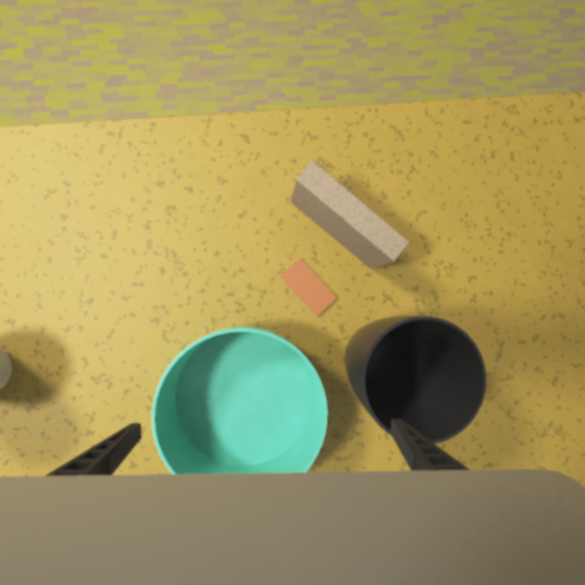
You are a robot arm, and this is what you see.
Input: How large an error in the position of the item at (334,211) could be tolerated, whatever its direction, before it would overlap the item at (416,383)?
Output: 5 centimetres.
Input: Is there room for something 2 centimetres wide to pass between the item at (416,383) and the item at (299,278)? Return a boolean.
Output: True
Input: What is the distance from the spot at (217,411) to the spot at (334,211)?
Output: 25 centimetres.
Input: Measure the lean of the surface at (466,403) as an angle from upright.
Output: 1 degree.
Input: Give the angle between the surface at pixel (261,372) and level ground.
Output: 0 degrees.
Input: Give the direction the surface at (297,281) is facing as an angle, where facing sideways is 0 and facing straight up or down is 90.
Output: 90 degrees.
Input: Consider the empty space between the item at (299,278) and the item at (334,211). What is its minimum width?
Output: 4 centimetres.
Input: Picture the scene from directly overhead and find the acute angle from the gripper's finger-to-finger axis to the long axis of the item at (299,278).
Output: 47 degrees.
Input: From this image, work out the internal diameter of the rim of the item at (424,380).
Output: 9 centimetres.
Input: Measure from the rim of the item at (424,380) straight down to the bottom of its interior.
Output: 14 centimetres.
